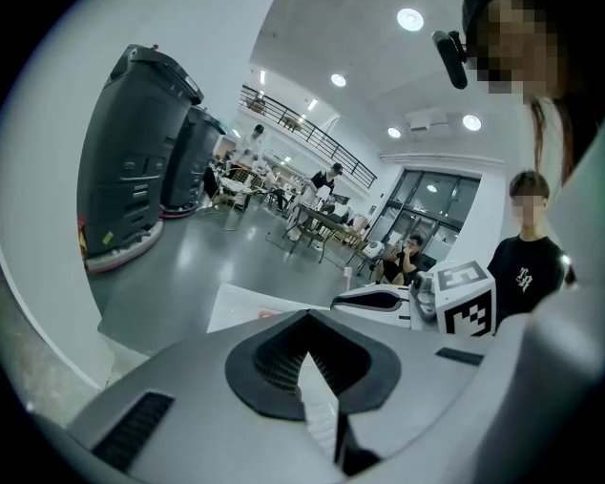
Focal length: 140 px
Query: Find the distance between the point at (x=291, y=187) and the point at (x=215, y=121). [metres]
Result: It comes to 4.792 metres.
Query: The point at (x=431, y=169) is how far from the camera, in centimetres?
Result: 389.2 centimetres from the camera.
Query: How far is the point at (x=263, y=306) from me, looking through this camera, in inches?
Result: It's roughly 11.2 inches from the lens.
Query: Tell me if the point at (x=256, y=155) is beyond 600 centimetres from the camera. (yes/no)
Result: No
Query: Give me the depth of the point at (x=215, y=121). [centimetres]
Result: The camera is 93.3 centimetres from the point at (x=215, y=121).
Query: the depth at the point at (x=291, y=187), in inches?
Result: About 219.6 inches from the camera.
